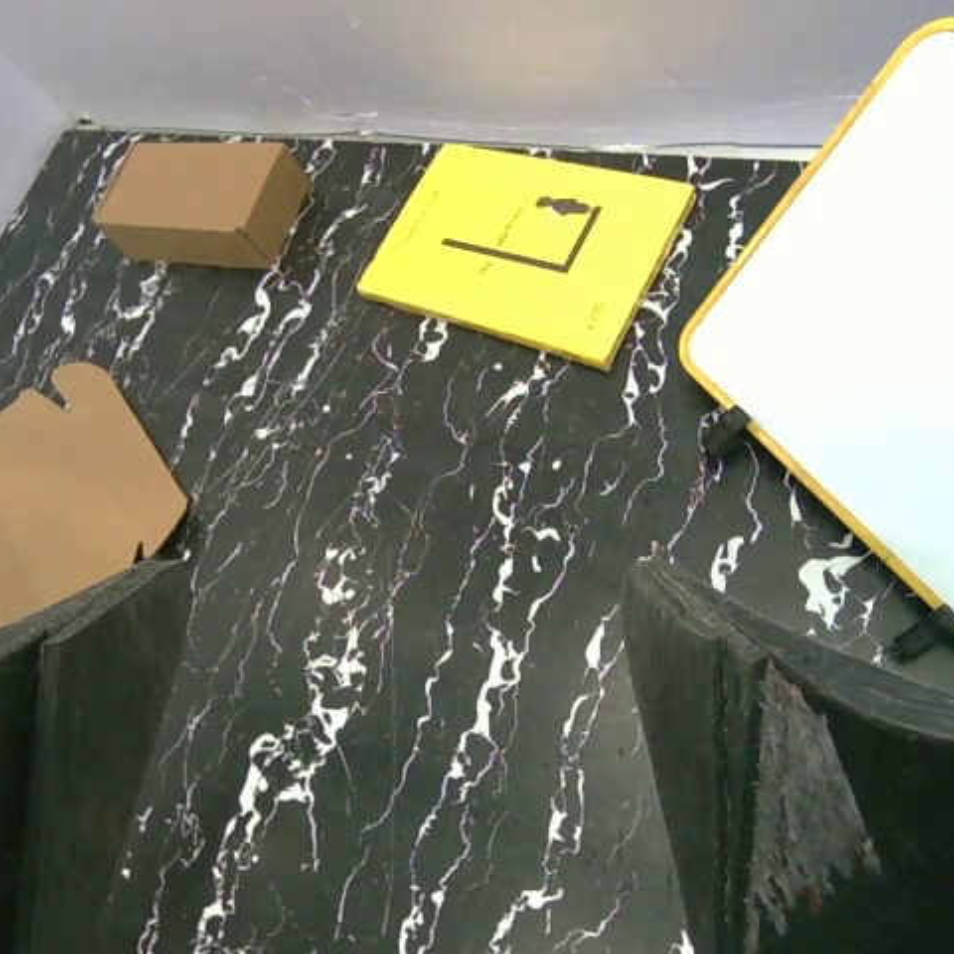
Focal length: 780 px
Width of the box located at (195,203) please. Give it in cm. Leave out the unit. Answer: 10.6
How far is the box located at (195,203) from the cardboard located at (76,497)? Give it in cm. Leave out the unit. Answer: 27.0
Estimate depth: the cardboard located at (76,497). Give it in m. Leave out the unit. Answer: 0.652
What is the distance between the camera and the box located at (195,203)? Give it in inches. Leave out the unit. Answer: 26.3
